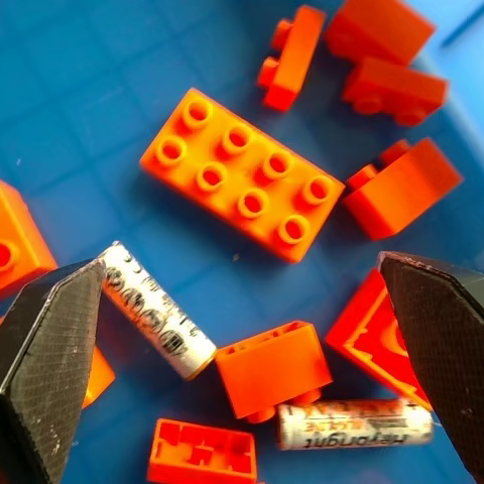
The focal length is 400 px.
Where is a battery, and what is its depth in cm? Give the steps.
Pixel: (353, 424)
Edge pixels: (354, 401), (356, 447)
Apparent span = sqrt((356 - 354)^2 + (447 - 401)^2) = 46 px
Real span ≈ 1.3 cm
Distance from the camera = focal length * real span / apparent span = 400 * 1.3 / 46 = 11.3 cm
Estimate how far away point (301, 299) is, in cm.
13.3
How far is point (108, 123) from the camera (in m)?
0.138
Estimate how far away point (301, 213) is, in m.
0.125
